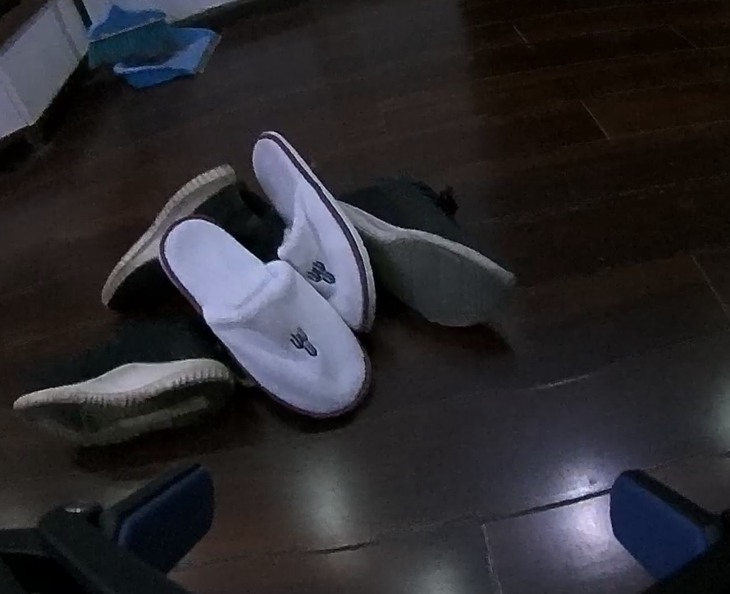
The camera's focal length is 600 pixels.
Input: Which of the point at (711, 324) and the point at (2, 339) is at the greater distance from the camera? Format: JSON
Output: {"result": "point at (2, 339)"}
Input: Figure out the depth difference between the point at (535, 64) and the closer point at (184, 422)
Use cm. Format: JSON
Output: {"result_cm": 36.6}
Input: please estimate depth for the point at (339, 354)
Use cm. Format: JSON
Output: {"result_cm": 58.8}
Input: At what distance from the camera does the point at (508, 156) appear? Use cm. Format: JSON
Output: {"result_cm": 80.6}
